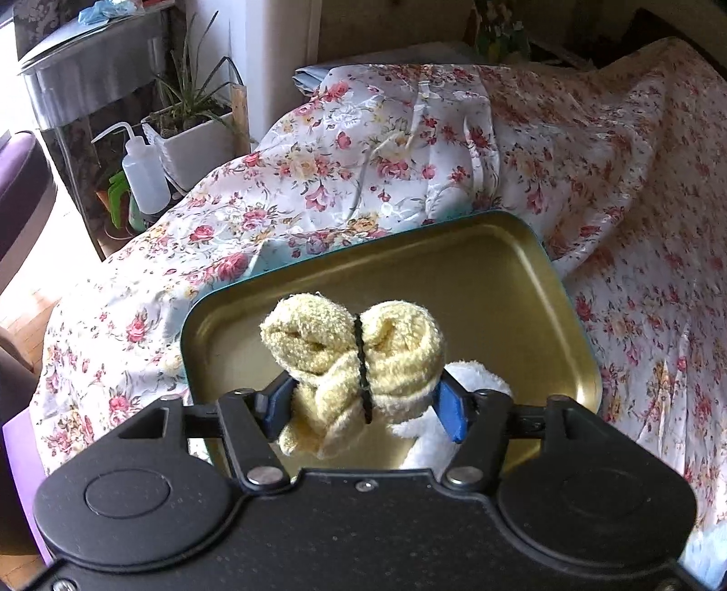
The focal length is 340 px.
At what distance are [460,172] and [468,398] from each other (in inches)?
8.65

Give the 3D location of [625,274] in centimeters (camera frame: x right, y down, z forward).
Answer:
(31.9, -2.7, 33.0)

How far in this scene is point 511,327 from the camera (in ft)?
0.898

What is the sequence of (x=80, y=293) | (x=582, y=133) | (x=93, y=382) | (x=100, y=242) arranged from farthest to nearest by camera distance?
(x=100, y=242)
(x=582, y=133)
(x=80, y=293)
(x=93, y=382)

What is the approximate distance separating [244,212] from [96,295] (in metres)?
0.178

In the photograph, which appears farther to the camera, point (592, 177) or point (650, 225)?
point (650, 225)

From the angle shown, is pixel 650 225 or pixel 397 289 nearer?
pixel 397 289

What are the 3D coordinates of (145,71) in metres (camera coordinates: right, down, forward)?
(-0.419, -0.425, 0.429)

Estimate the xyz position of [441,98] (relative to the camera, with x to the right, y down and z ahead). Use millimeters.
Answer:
(72, -192, 284)

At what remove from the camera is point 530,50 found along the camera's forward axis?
642 millimetres

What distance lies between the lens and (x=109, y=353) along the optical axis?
0.752 feet

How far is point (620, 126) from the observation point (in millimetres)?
376

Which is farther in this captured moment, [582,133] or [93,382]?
[582,133]

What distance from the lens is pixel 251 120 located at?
39.3 centimetres

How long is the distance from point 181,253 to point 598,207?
1.558 feet

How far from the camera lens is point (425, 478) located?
61mm

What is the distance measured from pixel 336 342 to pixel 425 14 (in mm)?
533

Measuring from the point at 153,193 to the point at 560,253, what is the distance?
57.8 cm

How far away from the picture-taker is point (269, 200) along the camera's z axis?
1.033 ft

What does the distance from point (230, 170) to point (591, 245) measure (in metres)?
0.392

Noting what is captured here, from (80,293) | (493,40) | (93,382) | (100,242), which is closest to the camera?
(93,382)

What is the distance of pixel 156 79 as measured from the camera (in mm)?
460

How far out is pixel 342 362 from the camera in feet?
0.414
